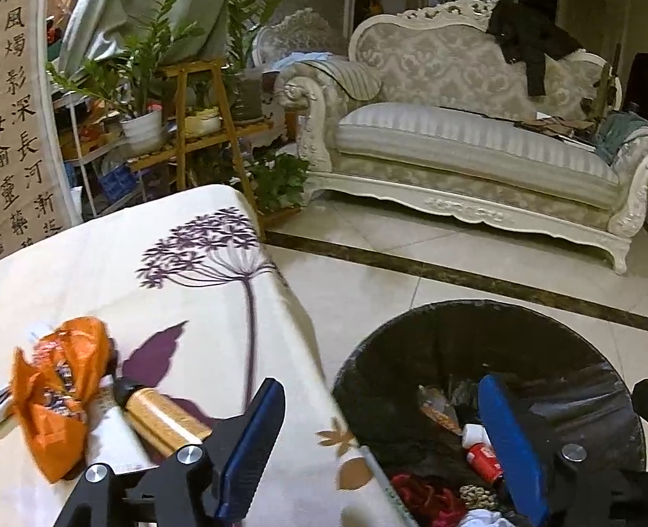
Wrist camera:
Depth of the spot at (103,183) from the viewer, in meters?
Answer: about 1.200 m
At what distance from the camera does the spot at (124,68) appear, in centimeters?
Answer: about 92.9 cm
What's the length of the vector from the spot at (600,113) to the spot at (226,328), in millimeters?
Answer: about 1995 mm
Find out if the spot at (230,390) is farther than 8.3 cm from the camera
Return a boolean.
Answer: true
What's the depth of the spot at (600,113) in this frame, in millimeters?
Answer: about 1276 mm
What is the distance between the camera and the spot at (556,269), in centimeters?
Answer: about 126.4 cm
